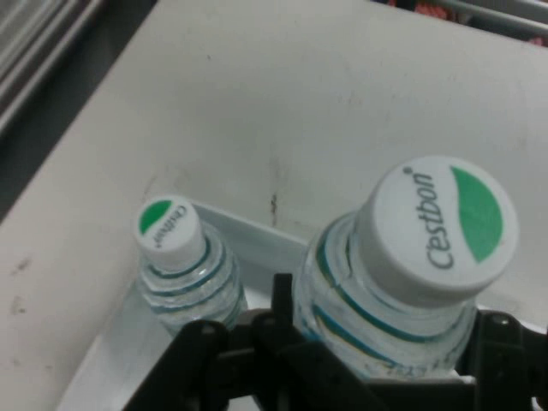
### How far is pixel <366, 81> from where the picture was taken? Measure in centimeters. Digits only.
52.3

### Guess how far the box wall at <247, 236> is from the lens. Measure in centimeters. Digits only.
40.0

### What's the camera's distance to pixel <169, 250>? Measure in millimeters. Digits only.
242

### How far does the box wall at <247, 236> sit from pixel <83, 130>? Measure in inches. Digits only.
8.5

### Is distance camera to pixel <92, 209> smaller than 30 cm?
no

